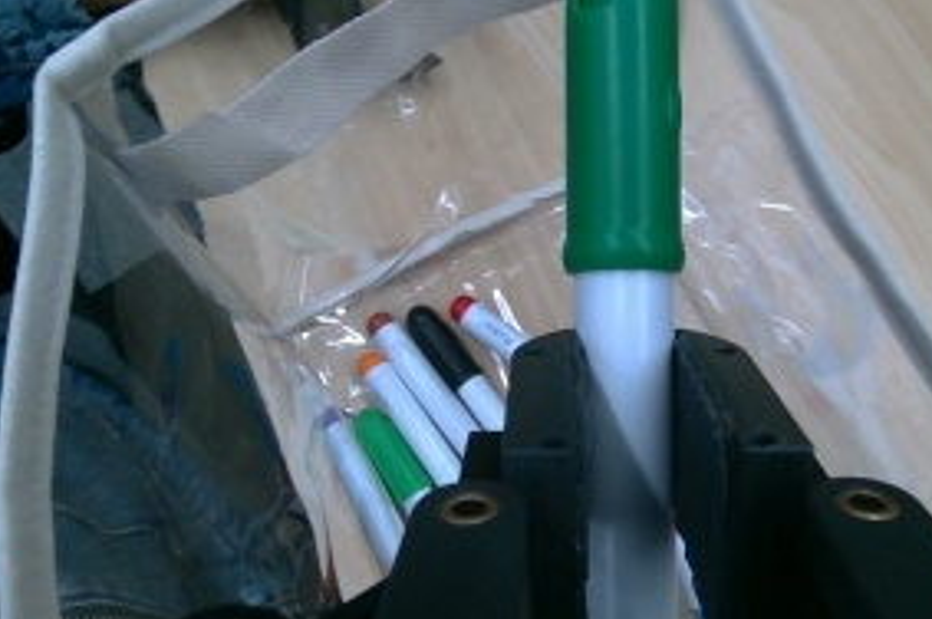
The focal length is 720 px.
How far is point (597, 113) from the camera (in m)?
0.109
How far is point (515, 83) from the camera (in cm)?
39.8
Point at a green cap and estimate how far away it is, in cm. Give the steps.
Location: (624, 113)
Opposite edges: (568, 108), (680, 108)
Size in pixels = 680 - 568 = 112 px
Actual size: about 1.7 cm
Depth = focal length * actual size / size in pixels = 720 * 1.7 / 112 = 10.9 cm
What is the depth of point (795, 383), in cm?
35.4
